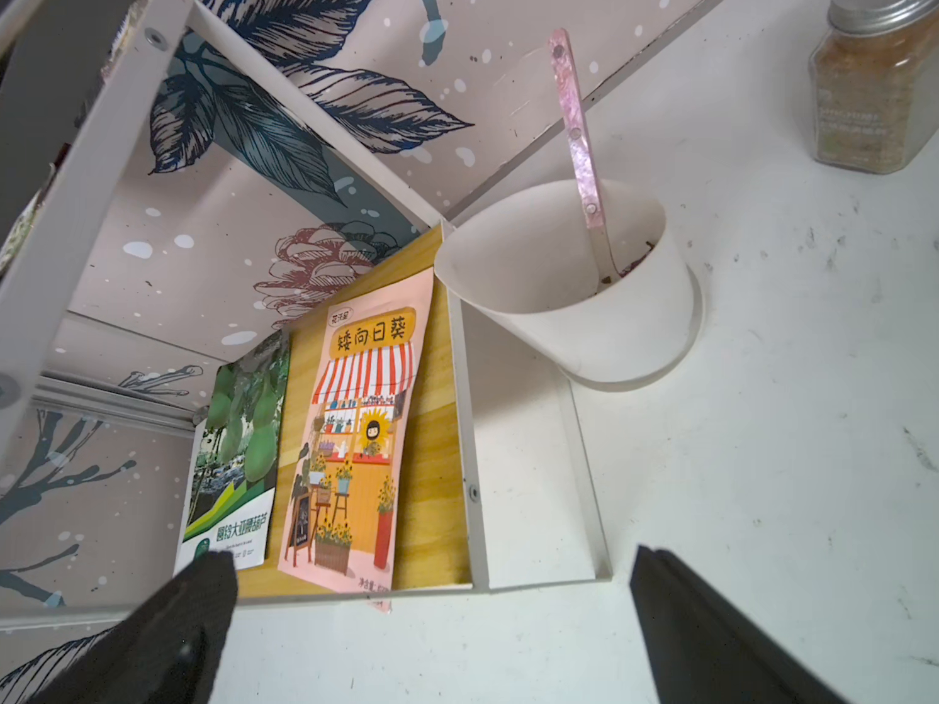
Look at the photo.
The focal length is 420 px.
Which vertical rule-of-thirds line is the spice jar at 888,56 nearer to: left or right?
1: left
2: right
2
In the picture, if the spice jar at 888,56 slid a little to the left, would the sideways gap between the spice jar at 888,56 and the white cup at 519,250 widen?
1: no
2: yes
1
